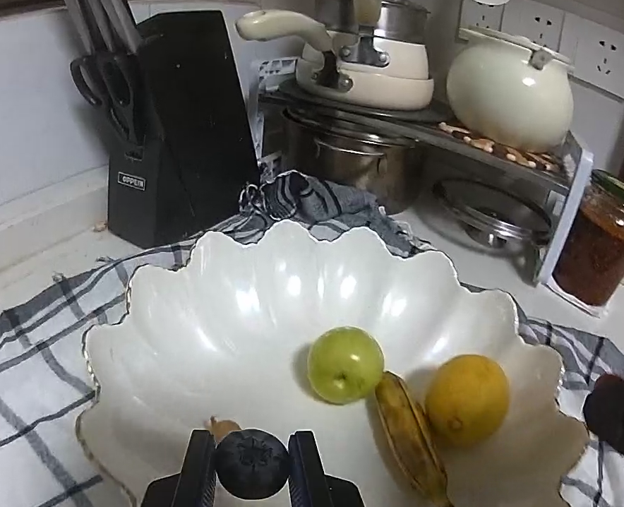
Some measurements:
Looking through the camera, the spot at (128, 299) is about 24.4 centimeters away.
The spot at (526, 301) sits 43.5 centimeters from the camera.
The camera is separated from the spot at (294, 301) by 32.5 centimeters.
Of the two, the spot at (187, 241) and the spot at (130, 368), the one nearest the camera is the spot at (130, 368).
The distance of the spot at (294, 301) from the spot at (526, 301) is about 27.3 centimeters.
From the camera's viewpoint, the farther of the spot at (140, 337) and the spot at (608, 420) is the spot at (140, 337).
